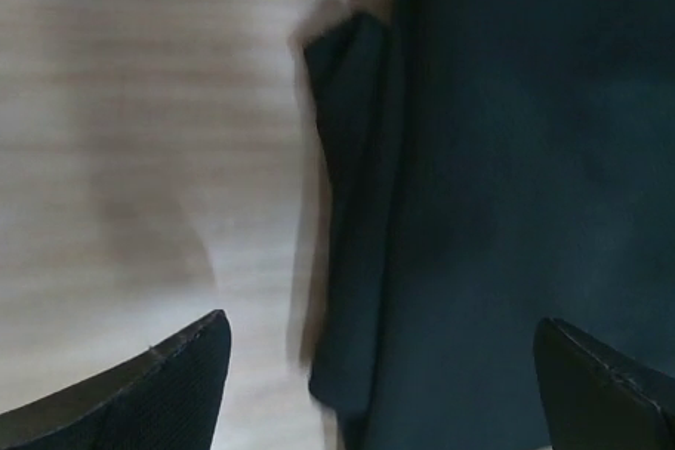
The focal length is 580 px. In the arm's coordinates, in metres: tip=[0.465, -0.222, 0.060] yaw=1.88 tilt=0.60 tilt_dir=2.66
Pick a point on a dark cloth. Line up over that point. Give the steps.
Dark cloth: pixel (600, 125)
Spot straight below the gripper: (351, 284)
Gap right in the picture ~ 0.083 m
Gap up in the picture ~ 0.039 m
Picture right, in the arm's axes = (cos(yaw), sin(yaw)) = (cos(1.88), sin(1.88)) = (-0.304, 0.953)
Picture up, in the arm's axes = (-sin(yaw), cos(yaw)) = (-0.953, -0.304)
Move = gap right * picture right + gap up * picture up = 0.083 * (-0.304, 0.953) + 0.039 * (-0.953, -0.304) = (-0.062, 0.067) m
Goal = tip + move = (0.465, -0.222) + (-0.062, 0.067) = (0.403, -0.155) m
Length of the move = sqrt((-0.062)**2 + 0.067**2) = 0.091 m
Lined up before the move (within 0.02 m)? 0.091 >= 0.02, so no
